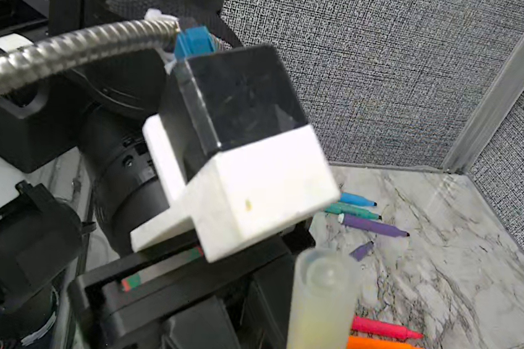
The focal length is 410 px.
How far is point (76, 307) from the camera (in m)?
0.151
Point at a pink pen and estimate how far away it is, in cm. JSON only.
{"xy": [369, 327], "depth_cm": 52.1}
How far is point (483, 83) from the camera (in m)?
0.846
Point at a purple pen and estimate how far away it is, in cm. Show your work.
Position in the image: (352, 222)
Edge pixels: (340, 218), (408, 235)
Apparent size = sqrt((408 - 340)**2 + (235 - 218)**2) = 70 px
True size ~ 11.8 cm
Depth = focal length * true size / apparent size = 410 * 11.8 / 70 = 69.1 cm
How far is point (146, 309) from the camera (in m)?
0.142
